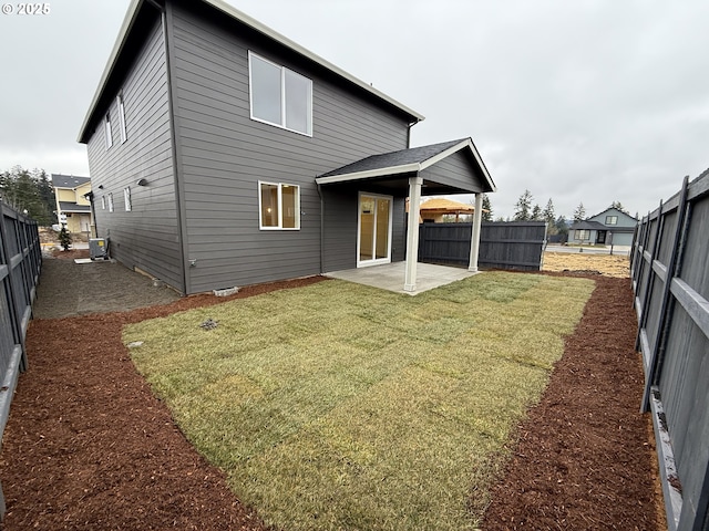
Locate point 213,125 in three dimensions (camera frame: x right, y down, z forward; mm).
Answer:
(-2897, -2875, 5945)

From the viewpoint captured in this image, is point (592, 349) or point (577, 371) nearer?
point (577, 371)

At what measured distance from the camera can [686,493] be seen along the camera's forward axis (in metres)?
1.28

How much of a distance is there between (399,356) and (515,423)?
1353 millimetres

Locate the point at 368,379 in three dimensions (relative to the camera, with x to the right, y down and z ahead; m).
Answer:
(0.14, 1.12, 2.83)

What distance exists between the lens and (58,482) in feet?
5.41

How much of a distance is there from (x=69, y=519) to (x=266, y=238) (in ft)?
19.5

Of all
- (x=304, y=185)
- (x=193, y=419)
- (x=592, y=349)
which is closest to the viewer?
(x=193, y=419)

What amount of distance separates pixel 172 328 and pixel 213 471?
3.07 metres

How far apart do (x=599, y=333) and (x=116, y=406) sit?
5790mm

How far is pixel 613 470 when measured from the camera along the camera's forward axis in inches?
70.2

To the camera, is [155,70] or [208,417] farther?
[155,70]

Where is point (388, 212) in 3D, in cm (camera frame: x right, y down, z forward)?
(122, -190, 1045)

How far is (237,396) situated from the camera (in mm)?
2527

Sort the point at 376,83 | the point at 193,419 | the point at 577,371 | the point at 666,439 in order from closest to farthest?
1. the point at 666,439
2. the point at 193,419
3. the point at 577,371
4. the point at 376,83

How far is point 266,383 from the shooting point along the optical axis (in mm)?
2758

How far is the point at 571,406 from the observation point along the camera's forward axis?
2.46 meters

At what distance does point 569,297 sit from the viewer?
20.7ft

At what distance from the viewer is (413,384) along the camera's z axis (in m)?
2.76

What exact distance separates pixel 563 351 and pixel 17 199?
49.7m

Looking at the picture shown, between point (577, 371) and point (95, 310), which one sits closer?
point (577, 371)

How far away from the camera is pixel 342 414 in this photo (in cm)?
230

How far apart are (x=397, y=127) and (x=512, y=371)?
946 centimetres
